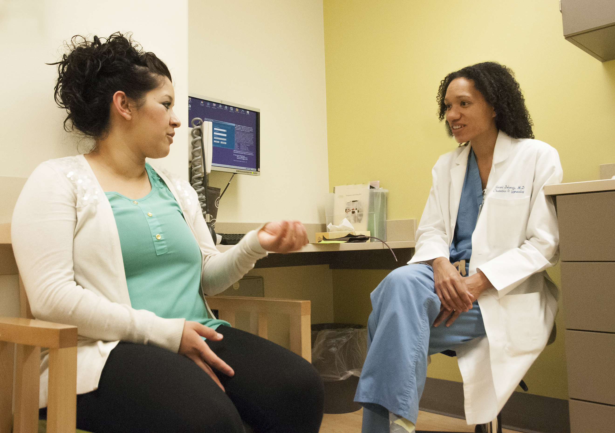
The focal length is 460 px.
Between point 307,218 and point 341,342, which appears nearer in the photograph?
point 341,342

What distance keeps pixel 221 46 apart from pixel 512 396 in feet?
6.95

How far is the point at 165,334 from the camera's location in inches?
36.9

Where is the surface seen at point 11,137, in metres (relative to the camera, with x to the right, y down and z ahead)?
(-0.73, -0.20, 1.15)

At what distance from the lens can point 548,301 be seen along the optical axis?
58.9 inches

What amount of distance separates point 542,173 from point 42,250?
1.46 meters

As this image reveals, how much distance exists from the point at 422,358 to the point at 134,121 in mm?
1018

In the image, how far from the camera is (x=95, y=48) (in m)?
1.15

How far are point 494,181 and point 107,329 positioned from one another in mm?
1352

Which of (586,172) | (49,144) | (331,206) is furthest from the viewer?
(331,206)

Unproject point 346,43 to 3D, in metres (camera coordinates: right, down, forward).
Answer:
(0.23, -1.03, 2.76)

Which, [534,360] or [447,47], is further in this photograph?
[447,47]

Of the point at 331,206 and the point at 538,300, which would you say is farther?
the point at 331,206

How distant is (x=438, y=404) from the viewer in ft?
7.25

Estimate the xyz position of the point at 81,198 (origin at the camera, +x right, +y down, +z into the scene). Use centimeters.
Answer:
(-49, -4, 101)

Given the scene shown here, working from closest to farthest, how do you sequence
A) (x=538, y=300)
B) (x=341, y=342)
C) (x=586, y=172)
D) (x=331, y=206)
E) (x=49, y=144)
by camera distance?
(x=49, y=144) → (x=538, y=300) → (x=586, y=172) → (x=341, y=342) → (x=331, y=206)

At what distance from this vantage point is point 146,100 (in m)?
1.15

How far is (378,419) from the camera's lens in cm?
133

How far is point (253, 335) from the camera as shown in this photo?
1155mm

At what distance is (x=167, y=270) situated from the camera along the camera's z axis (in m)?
1.10

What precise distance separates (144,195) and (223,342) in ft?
1.36

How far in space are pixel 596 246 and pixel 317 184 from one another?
167cm

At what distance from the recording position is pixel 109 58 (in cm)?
114
